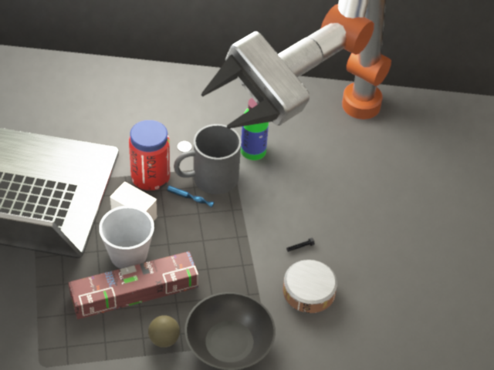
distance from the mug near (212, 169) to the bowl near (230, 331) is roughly 0.29 m
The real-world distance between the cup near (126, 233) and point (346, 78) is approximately 0.65 m.
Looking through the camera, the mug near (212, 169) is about 1.72 m away.
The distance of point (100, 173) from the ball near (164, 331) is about 0.36 m.
